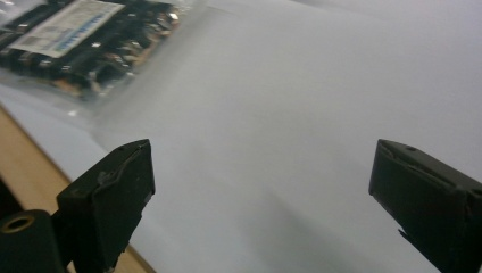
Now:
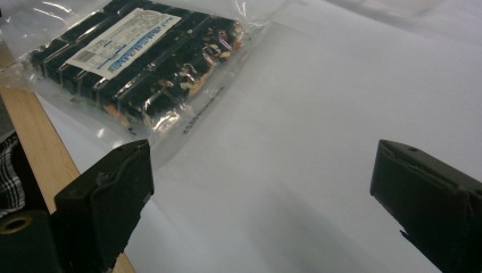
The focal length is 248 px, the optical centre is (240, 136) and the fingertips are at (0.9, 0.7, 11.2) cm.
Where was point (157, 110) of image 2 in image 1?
[104, 78]
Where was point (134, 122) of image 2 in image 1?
[85, 90]
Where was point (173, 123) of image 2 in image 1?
[120, 89]
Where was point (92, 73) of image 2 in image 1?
[40, 54]
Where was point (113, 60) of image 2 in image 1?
[59, 42]
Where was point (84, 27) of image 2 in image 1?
[26, 17]
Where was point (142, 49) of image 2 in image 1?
[88, 31]
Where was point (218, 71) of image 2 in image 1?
[160, 46]
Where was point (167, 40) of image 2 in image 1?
[112, 23]
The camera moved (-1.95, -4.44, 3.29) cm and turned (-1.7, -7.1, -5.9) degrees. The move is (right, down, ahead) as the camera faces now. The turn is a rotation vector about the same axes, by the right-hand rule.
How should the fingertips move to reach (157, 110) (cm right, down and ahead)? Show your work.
Match in image 1: (104, 78)
Lens distortion: small
With the camera's turn undone = (104, 78) rotated by (1.7, 7.1, 5.9) degrees = (147, 62)
Disparity in y = 62 - 110 = -48 px
Pixels from centre = 62 - 136 = -74 px
Depth = (focal length × move down - pixels from centre × move ahead) / disparity = (248 × (-4.44) - (-74) × 3.29) / (-48) = (-1101.12 - (-243.46)) / (-48) = -857.66 / (-48) = 17.9 cm
Right of the camera = (x - centre x) × depth / focal length = (157 - 240) × 17.9 / 248 = -6.0 cm
Down from the camera = (y - centre y) × depth / focal length = (110 - 136) × 17.9 / 248 = -1.9 cm
From the fingertips = (right, down, depth) - fingertips = (-6.0, -1.9, 17.9) - (0.9, 0.7, 11.2) = (-6.9, -2.6, 6.7) cm
Between the fingers? no
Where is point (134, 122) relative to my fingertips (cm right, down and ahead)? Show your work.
Match in image 1: (85, 90)
Lens distortion: small
With the camera's turn undone = (85, 90) rotated by (1.7, 7.1, 5.9) degrees = (129, 72)
Disparity in y = 72 - 122 = -50 px
Pixels from centre = 72 - 136 = -64 px
Depth = (focal length × move down - pixels from centre × move ahead) / disparity = (248 × (-4.44) - (-64) × 3.29) / (-50) = (-1101.12 - (-210.56)) / (-50) = -890.56 / (-50) = 17.8 cm
Right of the camera = (x - centre x) × depth / focal length = (134 - 240) × 17.8 / 248 = -7.6 cm
Down from the camera = (y - centre y) × depth / focal length = (122 - 136) × 17.8 / 248 = -1.0 cm
From the fingertips = (right, down, depth) - fingertips = (-7.6, -1.0, 17.8) - (0.9, 0.7, 11.2) = (-8.5, -1.7, 6.6) cm
Between the fingers? no
